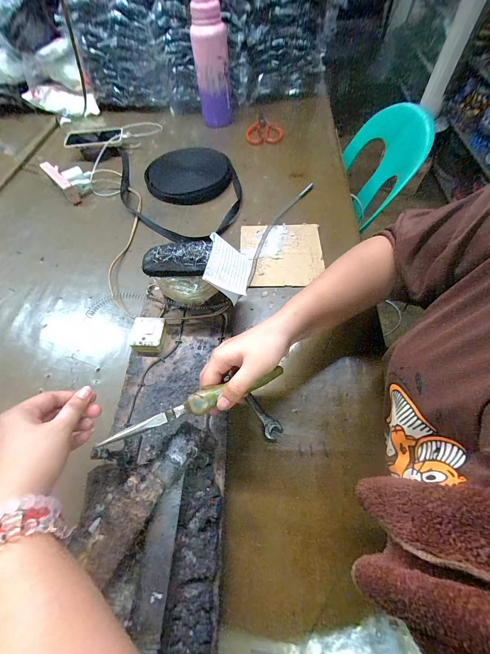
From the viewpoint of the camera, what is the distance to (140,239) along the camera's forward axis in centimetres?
52.1

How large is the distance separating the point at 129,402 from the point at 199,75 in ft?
2.556

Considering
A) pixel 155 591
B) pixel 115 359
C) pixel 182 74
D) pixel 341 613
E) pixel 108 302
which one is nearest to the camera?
pixel 155 591

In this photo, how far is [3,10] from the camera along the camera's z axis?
56.7 centimetres

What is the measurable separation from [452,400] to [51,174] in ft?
2.647

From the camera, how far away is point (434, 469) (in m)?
0.211

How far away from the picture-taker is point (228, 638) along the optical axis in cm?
24.7

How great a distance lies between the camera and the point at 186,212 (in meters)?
0.565

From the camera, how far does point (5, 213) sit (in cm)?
56.9

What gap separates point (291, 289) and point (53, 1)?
2.603 feet

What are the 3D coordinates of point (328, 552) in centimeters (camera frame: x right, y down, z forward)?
(9.2, 24.9, 28.0)

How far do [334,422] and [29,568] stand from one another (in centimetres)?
31.9

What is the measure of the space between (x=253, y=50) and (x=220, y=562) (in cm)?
106.5

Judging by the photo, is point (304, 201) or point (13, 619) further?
point (304, 201)

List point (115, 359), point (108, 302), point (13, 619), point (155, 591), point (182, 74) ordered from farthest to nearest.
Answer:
point (182, 74) > point (108, 302) > point (115, 359) > point (155, 591) > point (13, 619)

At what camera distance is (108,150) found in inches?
25.27

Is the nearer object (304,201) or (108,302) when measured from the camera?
(108,302)

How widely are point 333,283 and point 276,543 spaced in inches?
12.13

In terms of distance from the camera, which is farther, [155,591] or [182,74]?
[182,74]

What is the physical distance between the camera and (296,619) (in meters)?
0.255

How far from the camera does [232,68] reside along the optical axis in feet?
2.183

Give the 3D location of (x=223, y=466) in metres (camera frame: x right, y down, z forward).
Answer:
(-0.025, 0.165, 0.300)

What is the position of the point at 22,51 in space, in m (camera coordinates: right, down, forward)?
(-0.558, -0.690, 0.636)
